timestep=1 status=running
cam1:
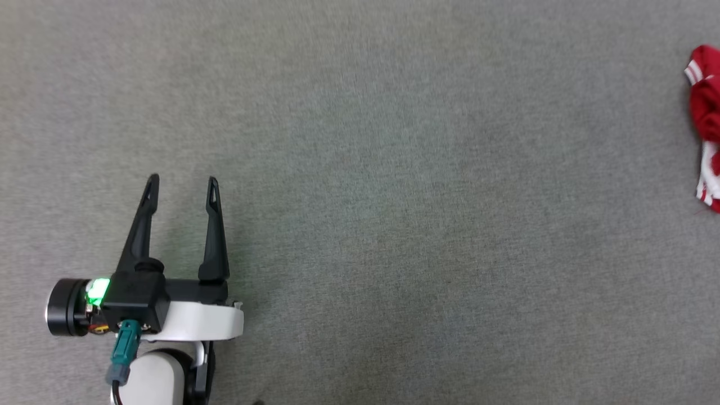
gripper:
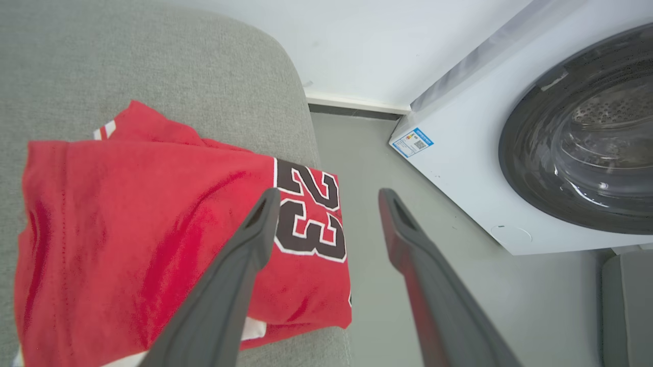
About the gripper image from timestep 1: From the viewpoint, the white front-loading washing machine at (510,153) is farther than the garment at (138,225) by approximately forty-five centimetres.
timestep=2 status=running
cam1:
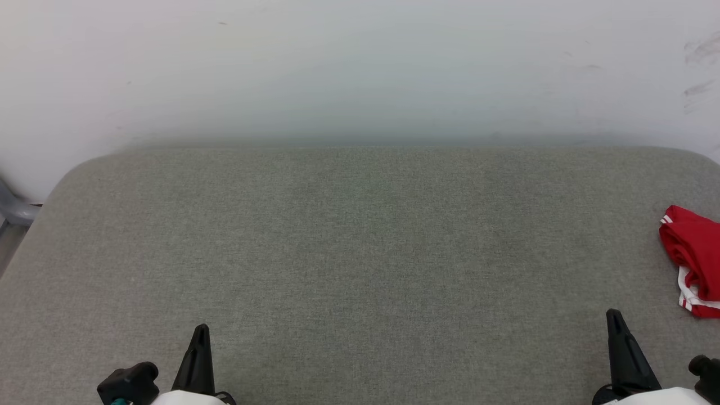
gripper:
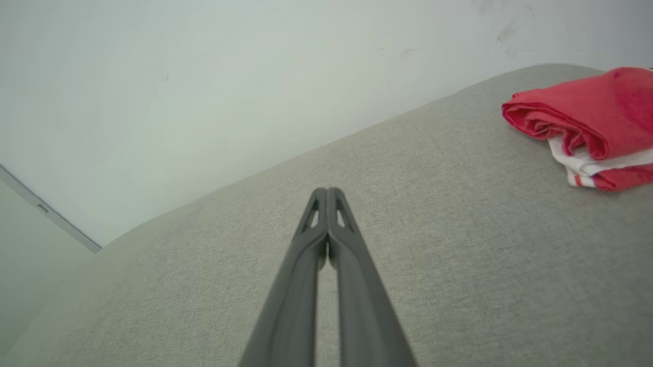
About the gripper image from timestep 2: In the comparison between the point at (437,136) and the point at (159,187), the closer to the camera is the point at (437,136).
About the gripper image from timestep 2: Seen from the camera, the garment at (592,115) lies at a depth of nineteen centimetres.
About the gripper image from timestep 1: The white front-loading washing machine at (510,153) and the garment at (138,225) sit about seventy-two centimetres from each other.
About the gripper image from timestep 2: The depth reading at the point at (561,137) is twenty-two centimetres.
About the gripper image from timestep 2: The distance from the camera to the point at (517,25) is fifty centimetres.
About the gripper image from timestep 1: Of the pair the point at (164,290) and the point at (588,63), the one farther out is the point at (588,63).
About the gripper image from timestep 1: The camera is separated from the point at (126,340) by twelve centimetres.
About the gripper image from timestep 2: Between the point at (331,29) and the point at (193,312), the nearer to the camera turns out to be the point at (193,312).
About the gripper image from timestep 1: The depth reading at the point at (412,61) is sixty centimetres.
